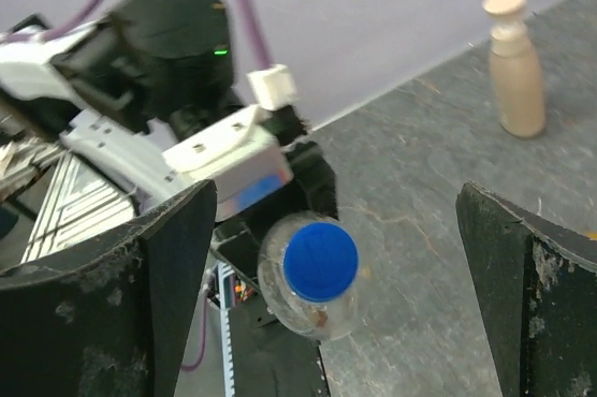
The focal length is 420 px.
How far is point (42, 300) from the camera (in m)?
0.063
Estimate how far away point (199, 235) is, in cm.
13.2
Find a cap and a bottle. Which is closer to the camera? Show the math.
Cap: pixel (320, 256), depth: about 16.6 cm
Bottle: pixel (513, 59), depth: about 53.0 cm
Comparison: 16.6 < 53.0
Closer: cap
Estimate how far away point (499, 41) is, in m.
0.527
